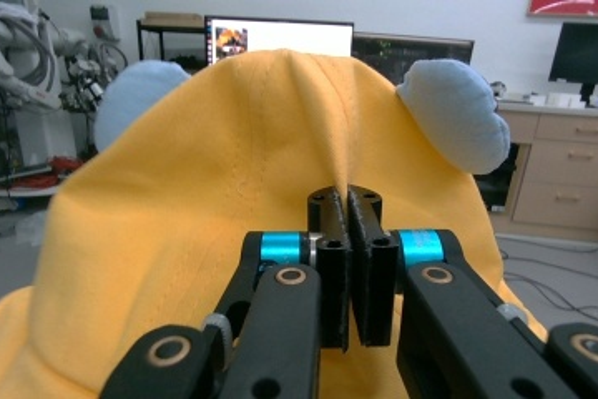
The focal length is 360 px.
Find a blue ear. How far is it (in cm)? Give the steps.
Pixel: (444, 92)
Edge pixels: (424, 61), (494, 166)
Apparent size = sqrt((494 - 424)^2 + (166 - 61)^2) = 126 px
Actual size: about 5.2 cm
Depth = focal length * actual size / apparent size = 360 * 5.2 / 126 = 14.9 cm
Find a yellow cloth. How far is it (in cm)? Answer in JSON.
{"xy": [284, 123], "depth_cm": 14.5}
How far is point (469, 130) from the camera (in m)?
0.145
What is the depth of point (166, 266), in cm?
13.6
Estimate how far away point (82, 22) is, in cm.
286.1
